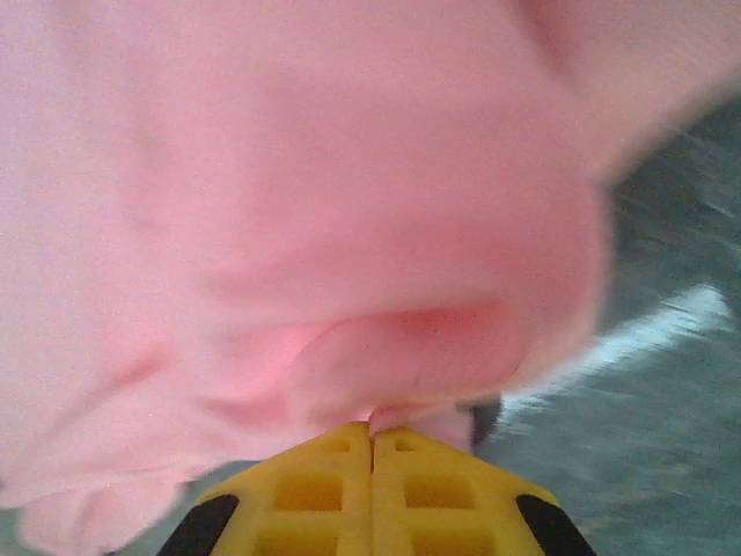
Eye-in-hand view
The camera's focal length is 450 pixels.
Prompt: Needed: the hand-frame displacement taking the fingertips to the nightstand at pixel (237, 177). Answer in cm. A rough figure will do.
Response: no nightstand visible

